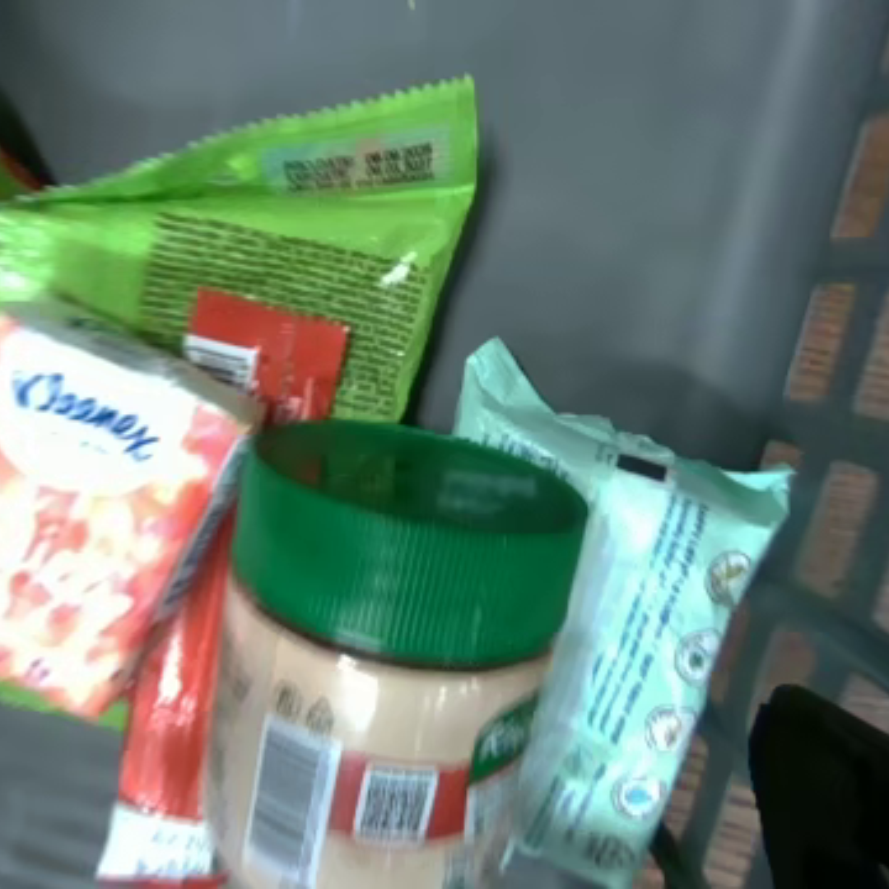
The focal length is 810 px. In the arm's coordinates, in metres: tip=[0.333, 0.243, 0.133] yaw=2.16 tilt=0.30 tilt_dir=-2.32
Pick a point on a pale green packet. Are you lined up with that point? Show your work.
Pale green packet: at (682, 527)
Spot straight below the gripper: (368, 621)
Offset right in the image ≈ 0.064 m
Offset up in the image ≈ 0.004 m
Image right, in the arm's axes = (cos(yaw), sin(yaw)) = (cos(2.16), sin(2.16)) = (-0.556, 0.831)
Image up, in the arm's axes = (-sin(yaw), cos(yaw)) = (-0.831, -0.556)
Move = offset right × image right + offset up × image up = 0.064 × (-0.556, 0.831) + 0.004 × (-0.831, -0.556) = (-0.039, 0.051) m
Target = tip + move = (0.333, 0.243) + (-0.039, 0.051) = (0.294, 0.294) m
Distance to move = √((-0.039)² + 0.051²) = 0.064 m
Lined up (within 0.02 m)? 0.064 ≥ 0.02, so no
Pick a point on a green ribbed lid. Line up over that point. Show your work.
Green ribbed lid: at (408, 532)
Spot straight below the gripper: (368, 621)
Offset right in the image ≈ 0.006 m
Offset up in the image ≈ 0.015 m
Image right, in the arm's axes = (cos(yaw), sin(yaw)) = (cos(2.16), sin(2.16)) = (-0.556, 0.831)
Image up, in the arm's axes = (-sin(yaw), cos(yaw)) = (-0.831, -0.556)
Move = offset right × image right + offset up × image up = 0.006 × (-0.556, 0.831) + 0.015 × (-0.831, -0.556) = (-0.016, -0.003) m
Target = tip + move = (0.333, 0.243) + (-0.016, -0.003) = (0.317, 0.240) m
Distance to move = √((-0.016)² + (-0.003)²) = 0.016 m
Lined up before the move (within 0.02 m)? 0.016 < 0.02, so yes
